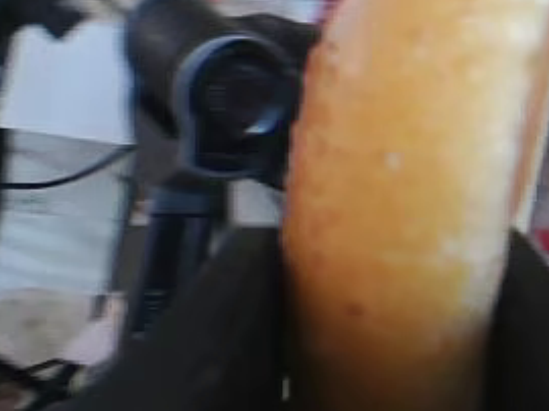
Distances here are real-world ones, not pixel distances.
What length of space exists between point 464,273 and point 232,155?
0.41m

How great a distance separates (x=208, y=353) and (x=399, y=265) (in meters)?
0.02

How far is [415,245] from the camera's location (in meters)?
0.10

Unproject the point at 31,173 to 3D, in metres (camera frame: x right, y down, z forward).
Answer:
(-0.298, -0.041, 1.273)

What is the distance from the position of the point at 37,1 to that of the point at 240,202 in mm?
166

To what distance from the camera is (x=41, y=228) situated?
4.658 ft

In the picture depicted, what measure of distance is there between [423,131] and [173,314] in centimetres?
3.0

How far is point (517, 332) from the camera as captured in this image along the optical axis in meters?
0.09

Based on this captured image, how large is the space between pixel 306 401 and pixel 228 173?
1.292 ft

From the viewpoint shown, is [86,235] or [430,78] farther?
[86,235]

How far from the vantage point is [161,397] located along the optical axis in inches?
3.27

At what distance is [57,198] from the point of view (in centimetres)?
140.3

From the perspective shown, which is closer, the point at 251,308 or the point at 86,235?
the point at 251,308

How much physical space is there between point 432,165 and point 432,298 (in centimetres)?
1.3

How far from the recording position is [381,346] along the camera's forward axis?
0.10 metres

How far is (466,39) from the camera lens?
0.317 ft

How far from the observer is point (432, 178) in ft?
0.32

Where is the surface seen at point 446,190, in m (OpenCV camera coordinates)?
(0.017, -0.001, 0.096)

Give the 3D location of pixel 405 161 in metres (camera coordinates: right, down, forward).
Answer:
(0.013, -0.004, 0.097)

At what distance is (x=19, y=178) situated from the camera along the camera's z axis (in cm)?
127.0

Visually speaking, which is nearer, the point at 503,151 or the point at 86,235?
the point at 503,151
